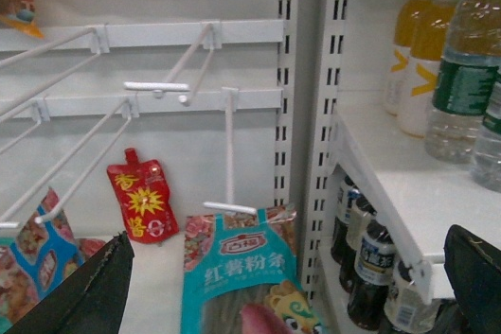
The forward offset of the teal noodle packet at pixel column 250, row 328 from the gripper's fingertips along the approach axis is 22.6 centimetres.
